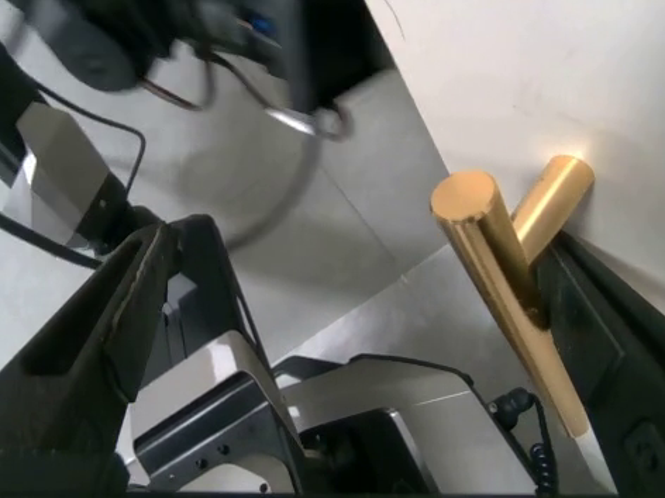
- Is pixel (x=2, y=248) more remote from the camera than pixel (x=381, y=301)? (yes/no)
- no
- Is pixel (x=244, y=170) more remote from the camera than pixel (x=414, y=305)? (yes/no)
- no
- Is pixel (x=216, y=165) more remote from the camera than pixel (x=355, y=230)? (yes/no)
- no
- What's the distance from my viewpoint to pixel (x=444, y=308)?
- 843 millimetres
